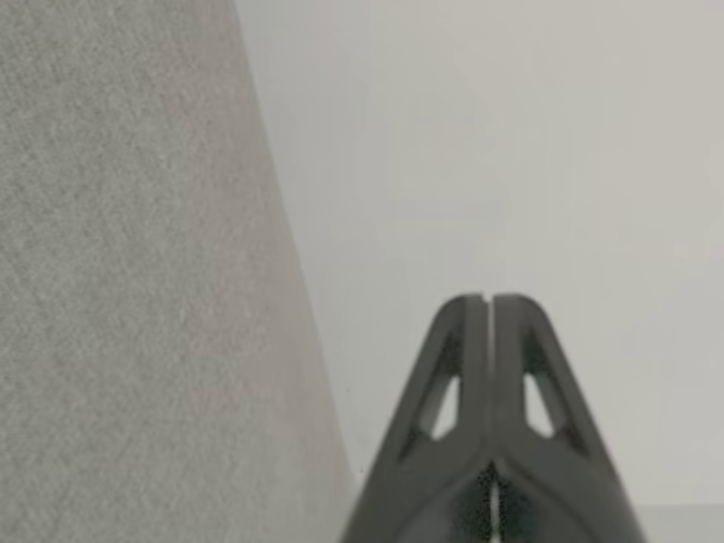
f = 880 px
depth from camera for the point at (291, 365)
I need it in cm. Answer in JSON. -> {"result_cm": 42}
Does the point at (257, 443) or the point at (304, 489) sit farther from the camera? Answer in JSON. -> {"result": "point at (304, 489)"}
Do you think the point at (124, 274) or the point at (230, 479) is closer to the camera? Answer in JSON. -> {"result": "point at (124, 274)"}
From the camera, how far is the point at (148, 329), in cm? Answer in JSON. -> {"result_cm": 28}
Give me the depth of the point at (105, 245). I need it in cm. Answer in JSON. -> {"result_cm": 26}
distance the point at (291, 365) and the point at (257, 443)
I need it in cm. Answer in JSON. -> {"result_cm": 6}
